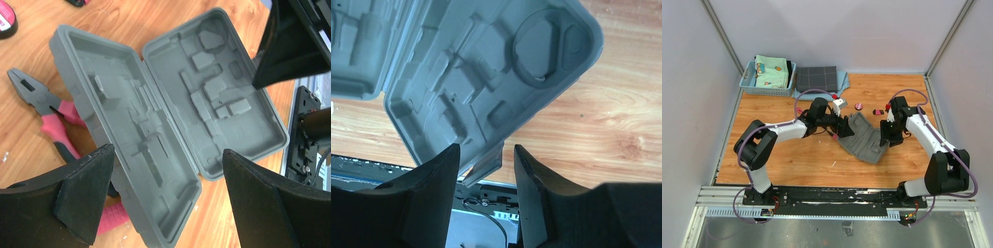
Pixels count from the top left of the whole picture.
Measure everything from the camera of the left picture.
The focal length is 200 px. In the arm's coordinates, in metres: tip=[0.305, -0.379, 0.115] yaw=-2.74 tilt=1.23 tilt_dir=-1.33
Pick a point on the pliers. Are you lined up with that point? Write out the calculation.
Pliers: at (49, 116)
Where the gripper would land if lowered straight down: (143, 160)
Offset right in the image: about -0.092 m
Offset up in the image: about 0.038 m
Image right, in the arm's axes = (cos(yaw), sin(yaw)) = (cos(-2.74), sin(-2.74)) = (-0.920, -0.391)
Image up, in the arm's axes = (-sin(yaw), cos(yaw)) = (0.391, -0.920)
Move = offset right * image right + offset up * image up = -0.092 * (-0.920, -0.391) + 0.038 * (0.391, -0.920) = (0.099, 0.001) m
New position = tip + move = (0.305, -0.379) + (0.099, 0.001) = (0.404, -0.378) m
Length of the move = sqrt(0.099^2 + 0.001^2) = 0.099 m
Lined up (within 0.02 m)? 0.099 >= 0.02, so no
